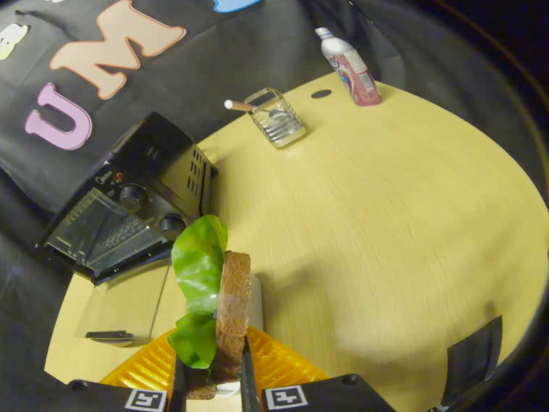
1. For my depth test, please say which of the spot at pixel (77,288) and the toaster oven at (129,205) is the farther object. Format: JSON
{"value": "spot at pixel (77,288)"}
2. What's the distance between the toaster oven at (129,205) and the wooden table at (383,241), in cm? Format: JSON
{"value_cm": 31.3}
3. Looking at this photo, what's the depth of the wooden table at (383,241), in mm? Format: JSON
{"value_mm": 239}
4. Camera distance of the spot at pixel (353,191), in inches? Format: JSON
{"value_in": 12.0}
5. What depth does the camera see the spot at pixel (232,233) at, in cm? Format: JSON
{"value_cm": 35.2}
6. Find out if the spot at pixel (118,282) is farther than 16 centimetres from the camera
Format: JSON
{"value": true}
